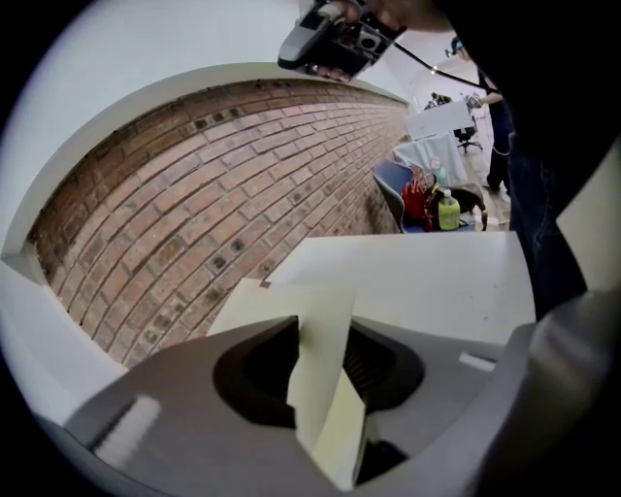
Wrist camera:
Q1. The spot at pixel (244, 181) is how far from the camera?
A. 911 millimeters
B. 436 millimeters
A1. B. 436 millimeters

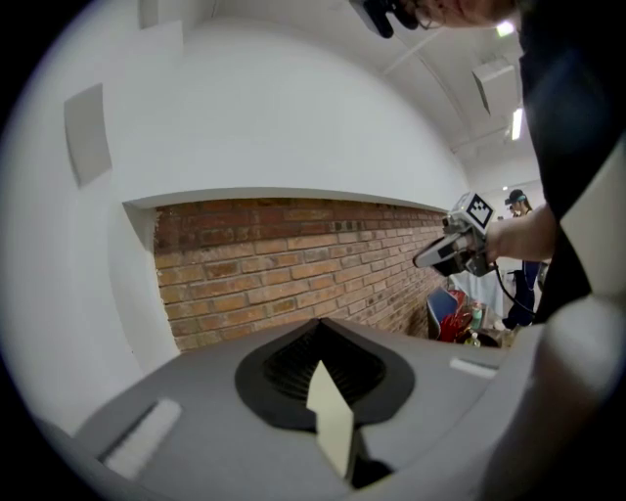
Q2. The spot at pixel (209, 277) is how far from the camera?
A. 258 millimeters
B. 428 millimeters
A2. B. 428 millimeters

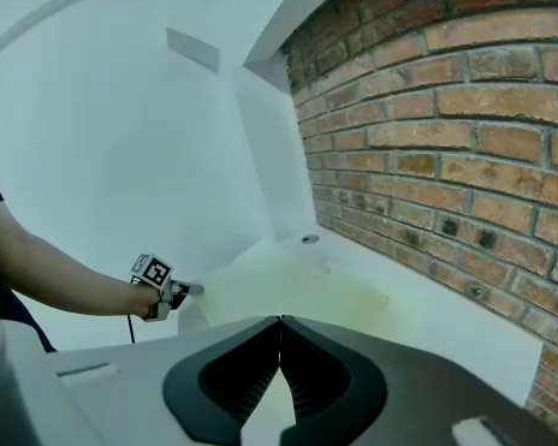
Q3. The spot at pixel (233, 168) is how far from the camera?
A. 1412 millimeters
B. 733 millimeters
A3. B. 733 millimeters

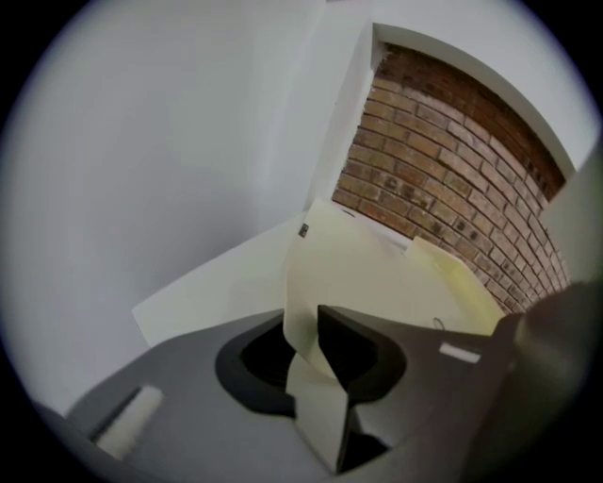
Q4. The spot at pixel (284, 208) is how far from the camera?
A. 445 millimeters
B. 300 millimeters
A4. A. 445 millimeters

